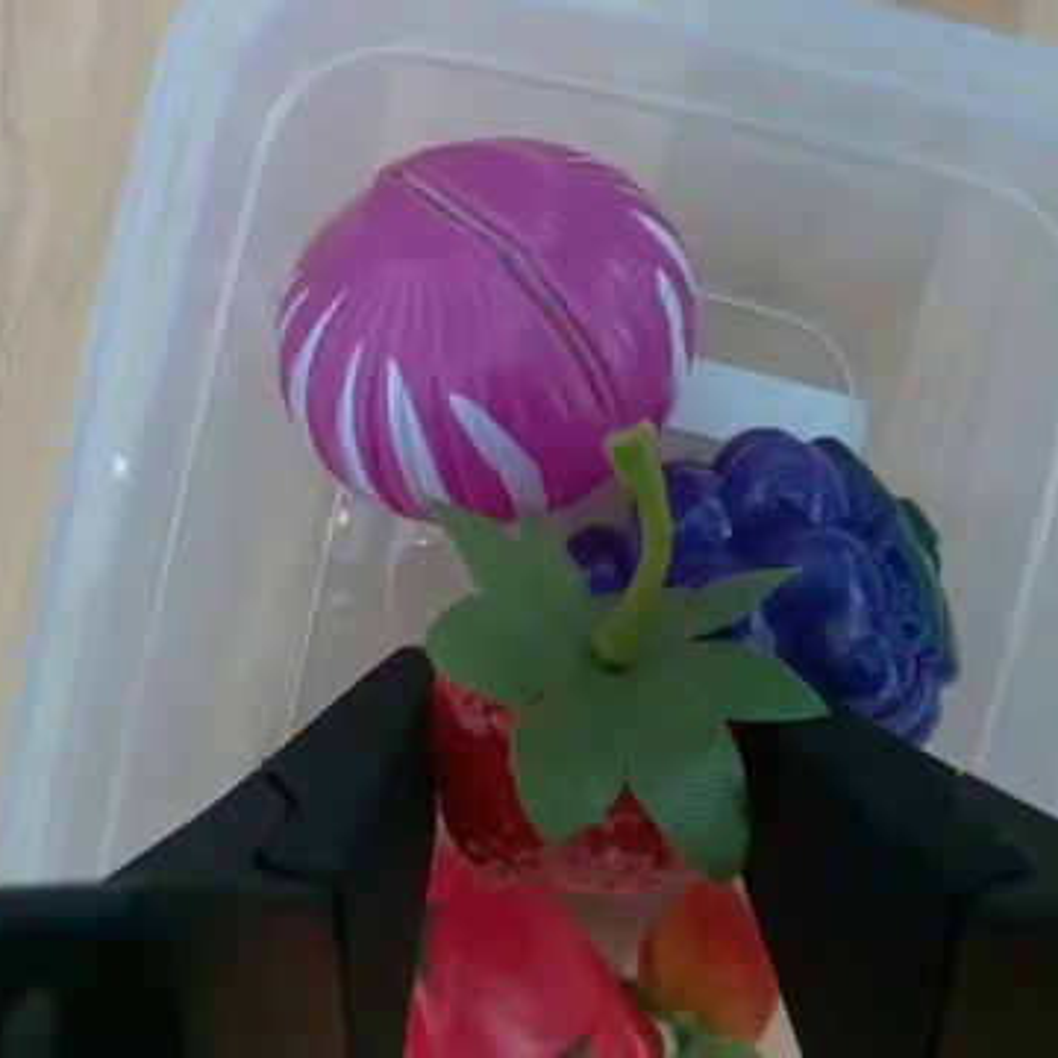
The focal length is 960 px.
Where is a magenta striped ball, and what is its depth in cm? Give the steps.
Position in the image: (486, 304)
Edges: (280, 330), (695, 330)
Span in pixels = 695 − 280 = 415 px
Physical span ≈ 5.0 cm
Distance = focal length × physical span / span in pixels = 960 × 5.0 / 415 = 11.6 cm
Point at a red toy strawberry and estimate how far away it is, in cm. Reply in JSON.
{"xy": [586, 695], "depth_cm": 8.5}
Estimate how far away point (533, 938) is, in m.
0.123
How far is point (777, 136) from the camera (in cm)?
15.1
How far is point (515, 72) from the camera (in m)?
0.151
